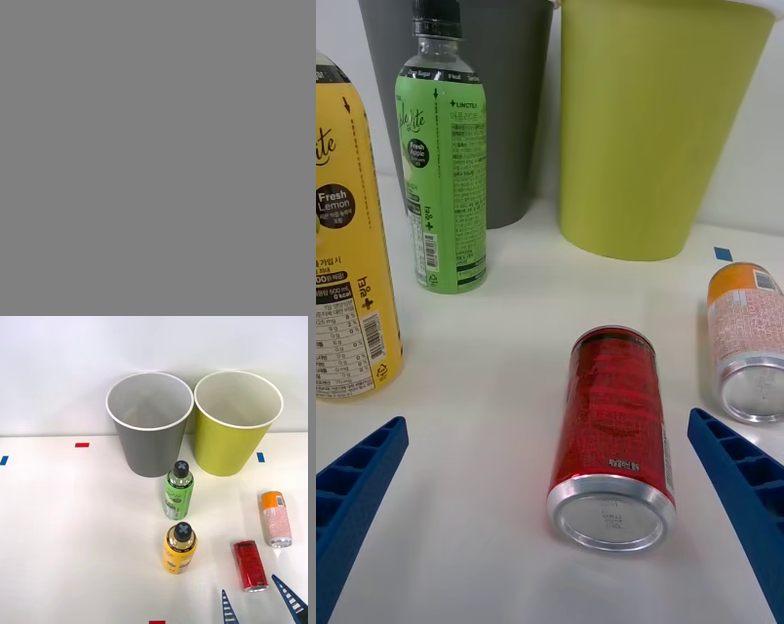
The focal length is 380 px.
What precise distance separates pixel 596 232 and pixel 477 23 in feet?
0.71

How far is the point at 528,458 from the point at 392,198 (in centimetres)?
44.5

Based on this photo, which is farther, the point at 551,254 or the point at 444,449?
the point at 551,254

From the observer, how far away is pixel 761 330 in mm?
241

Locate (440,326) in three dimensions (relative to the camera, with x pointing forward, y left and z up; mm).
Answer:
(295, 83, -10)

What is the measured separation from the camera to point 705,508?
18.9cm

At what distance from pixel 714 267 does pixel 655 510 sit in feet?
1.13

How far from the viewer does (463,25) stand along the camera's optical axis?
0.33 metres

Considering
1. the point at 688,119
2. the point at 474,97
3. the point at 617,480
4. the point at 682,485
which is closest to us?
the point at 617,480

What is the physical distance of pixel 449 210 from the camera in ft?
0.95

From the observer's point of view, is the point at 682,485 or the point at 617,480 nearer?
the point at 617,480

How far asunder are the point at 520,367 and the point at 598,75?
0.26 meters

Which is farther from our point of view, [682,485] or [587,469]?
[682,485]

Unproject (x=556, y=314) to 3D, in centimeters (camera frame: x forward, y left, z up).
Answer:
(32.2, -0.6, -0.1)

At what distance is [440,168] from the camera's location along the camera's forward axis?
0.27 metres

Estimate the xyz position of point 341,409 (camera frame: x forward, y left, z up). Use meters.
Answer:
(0.221, 0.120, -0.056)

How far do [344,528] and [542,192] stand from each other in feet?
1.75

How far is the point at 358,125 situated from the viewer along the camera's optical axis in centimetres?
16.4

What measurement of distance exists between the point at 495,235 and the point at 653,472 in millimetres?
354

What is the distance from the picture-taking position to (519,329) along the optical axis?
0.30 meters

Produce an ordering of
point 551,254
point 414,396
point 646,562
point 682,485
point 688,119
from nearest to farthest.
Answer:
1. point 646,562
2. point 682,485
3. point 414,396
4. point 688,119
5. point 551,254

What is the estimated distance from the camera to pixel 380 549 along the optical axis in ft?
0.53

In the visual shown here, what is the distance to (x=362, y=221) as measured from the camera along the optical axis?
7.06 inches
